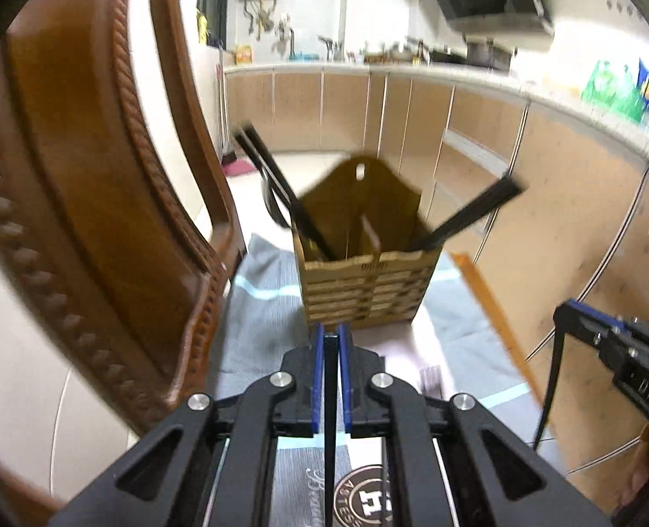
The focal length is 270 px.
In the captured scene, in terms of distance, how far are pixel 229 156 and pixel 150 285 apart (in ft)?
5.951

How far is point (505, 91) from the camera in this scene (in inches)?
21.00

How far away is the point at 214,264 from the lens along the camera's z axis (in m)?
0.277

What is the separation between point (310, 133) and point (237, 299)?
2009mm

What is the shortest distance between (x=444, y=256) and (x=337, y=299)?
0.794 ft

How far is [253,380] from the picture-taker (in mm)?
276

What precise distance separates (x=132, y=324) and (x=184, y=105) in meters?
0.237

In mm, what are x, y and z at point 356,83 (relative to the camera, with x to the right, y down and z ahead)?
(243, -1420, 1733)

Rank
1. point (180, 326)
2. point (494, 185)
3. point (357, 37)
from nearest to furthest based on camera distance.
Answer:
point (494, 185) < point (180, 326) < point (357, 37)

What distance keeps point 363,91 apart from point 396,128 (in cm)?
69.3

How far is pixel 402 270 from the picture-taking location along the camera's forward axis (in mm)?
258

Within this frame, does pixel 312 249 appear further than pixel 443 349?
No

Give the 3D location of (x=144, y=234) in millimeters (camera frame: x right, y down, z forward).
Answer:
(-137, -22, 168)

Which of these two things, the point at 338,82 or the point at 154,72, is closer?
the point at 154,72

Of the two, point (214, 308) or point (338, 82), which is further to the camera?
point (338, 82)

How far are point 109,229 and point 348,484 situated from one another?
289 millimetres

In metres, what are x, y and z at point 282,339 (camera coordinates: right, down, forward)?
(-0.053, 0.095, 0.320)

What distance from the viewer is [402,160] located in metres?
1.390

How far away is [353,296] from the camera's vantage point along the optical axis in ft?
0.900

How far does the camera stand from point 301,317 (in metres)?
0.346

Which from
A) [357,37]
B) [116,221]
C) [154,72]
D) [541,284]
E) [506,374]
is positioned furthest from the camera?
[357,37]

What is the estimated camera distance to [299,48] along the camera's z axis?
1812mm

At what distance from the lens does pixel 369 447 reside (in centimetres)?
21.7
